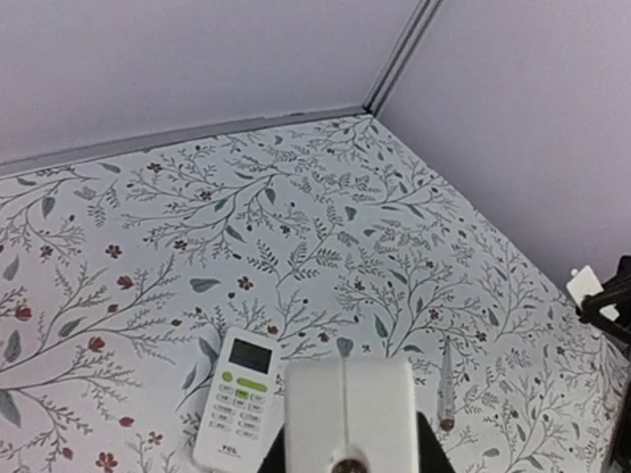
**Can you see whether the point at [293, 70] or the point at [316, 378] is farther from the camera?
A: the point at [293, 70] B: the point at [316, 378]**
A

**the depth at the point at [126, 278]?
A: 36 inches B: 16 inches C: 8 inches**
B

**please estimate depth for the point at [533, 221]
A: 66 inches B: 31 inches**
B

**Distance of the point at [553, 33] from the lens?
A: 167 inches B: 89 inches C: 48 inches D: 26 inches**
D

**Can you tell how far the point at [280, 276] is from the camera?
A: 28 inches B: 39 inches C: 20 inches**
C

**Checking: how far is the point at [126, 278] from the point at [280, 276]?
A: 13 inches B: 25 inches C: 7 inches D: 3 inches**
C

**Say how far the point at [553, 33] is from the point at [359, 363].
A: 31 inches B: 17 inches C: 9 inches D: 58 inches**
A

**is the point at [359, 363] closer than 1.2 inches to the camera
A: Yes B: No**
B

